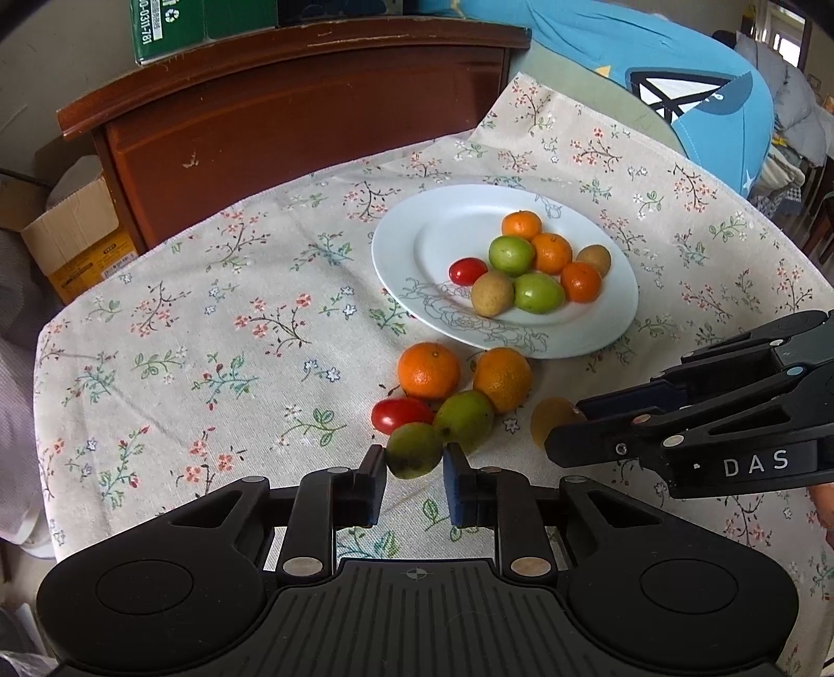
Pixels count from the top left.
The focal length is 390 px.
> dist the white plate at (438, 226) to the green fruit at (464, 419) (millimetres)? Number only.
185
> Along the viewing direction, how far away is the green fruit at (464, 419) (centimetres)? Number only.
18.2
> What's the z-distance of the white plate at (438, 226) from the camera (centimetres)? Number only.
30.6
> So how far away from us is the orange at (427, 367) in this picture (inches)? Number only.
7.9
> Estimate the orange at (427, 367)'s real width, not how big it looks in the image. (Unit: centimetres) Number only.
3.3
